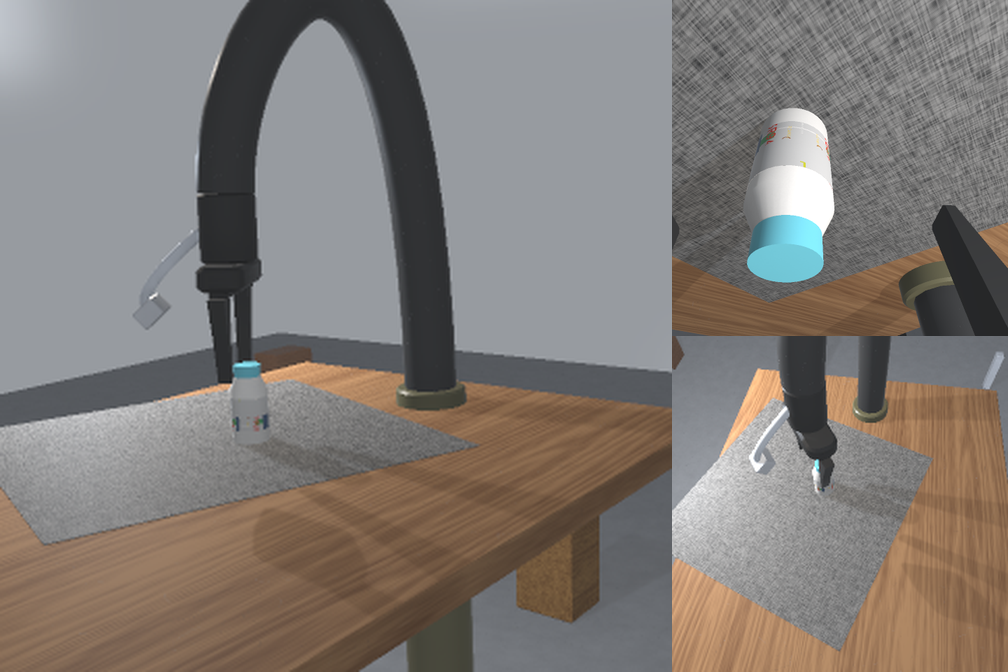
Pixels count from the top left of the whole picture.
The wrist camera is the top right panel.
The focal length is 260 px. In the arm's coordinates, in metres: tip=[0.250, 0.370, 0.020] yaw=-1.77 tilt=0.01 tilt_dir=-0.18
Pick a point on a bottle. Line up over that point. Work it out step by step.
Bottle: at (789, 197)
Going straight down, the gripper lands at: (808, 201)
Gap right in the picture ~ -0.008 m
Gap up in the picture ~ 0.003 m
Picture right, in the arm's axes = (cos(yaw), sin(yaw)) = (cos(-1.77), sin(-1.77)) = (-0.198, -0.980)
Picture up, in the arm's axes = (-sin(yaw), cos(yaw)) = (0.980, -0.198)
Move = gap right * picture right + gap up * picture up = -0.008 * (-0.198, -0.980) + 0.003 * (0.980, -0.198) = (0.005, 0.007) m
New position = tip + move = (0.250, 0.370) + (0.005, 0.007) = (0.255, 0.377) m
Length of the move = sqrt(0.005**2 + 0.007**2) = 0.009 m
Lined up before the move (within 0.02 m)? 0.009 < 0.02, so yes
